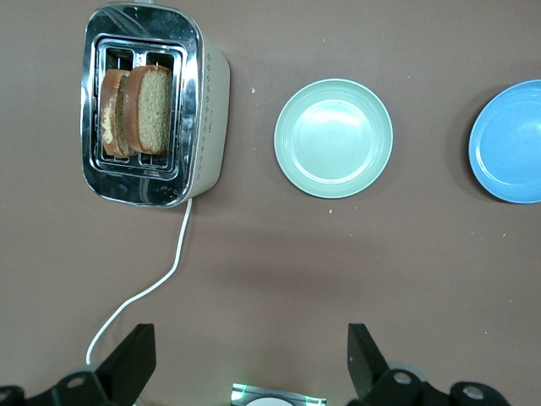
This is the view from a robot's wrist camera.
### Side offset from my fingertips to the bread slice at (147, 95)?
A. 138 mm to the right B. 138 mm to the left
B.

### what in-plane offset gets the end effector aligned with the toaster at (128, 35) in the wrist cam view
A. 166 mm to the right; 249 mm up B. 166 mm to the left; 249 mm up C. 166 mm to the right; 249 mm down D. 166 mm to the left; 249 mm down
B.

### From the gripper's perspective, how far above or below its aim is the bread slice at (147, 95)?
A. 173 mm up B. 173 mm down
A.

